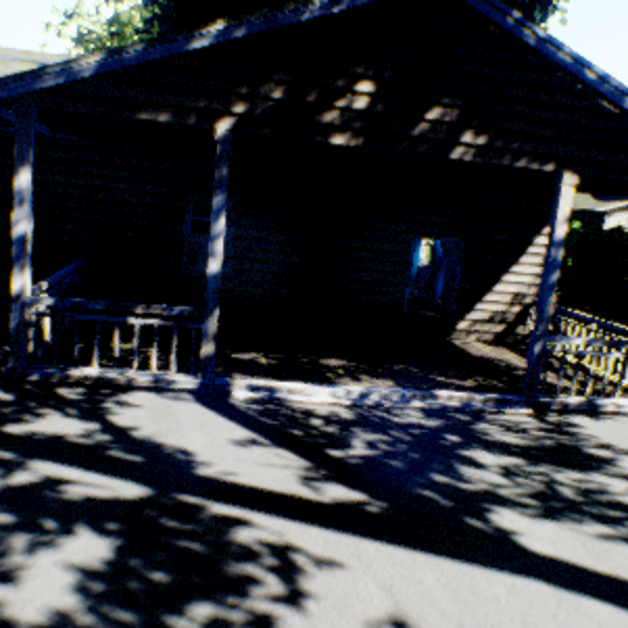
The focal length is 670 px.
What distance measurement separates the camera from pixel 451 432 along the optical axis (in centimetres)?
885

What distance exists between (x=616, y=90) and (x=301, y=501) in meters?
6.99

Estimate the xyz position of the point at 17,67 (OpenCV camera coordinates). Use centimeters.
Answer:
(-683, -566, 1563)

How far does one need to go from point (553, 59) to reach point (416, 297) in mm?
13814

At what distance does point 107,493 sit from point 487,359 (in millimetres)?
9075

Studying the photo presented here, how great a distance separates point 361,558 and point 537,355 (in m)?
5.86

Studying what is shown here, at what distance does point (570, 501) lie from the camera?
6.99 meters

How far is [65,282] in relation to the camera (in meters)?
11.8

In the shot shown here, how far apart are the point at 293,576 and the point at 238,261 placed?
979 centimetres

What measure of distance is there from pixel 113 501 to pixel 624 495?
5421 millimetres

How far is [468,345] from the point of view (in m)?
14.7

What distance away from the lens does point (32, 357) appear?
9549 millimetres

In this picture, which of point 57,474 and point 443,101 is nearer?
point 57,474

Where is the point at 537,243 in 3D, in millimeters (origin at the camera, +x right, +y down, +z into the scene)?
(5096, -1587, 15249)

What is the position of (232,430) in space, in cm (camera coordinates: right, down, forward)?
(-98, 143, 804)

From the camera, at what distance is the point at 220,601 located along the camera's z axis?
181 inches

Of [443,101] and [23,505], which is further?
[443,101]

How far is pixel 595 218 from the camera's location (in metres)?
47.7

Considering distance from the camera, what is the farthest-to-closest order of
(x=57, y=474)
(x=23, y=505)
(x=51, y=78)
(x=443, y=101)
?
(x=443, y=101) > (x=51, y=78) > (x=57, y=474) > (x=23, y=505)

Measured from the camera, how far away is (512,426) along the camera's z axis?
9.42 m

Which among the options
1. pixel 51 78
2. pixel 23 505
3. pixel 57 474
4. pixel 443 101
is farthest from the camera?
pixel 443 101

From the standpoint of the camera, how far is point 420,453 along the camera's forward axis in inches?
313

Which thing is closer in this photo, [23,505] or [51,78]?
[23,505]
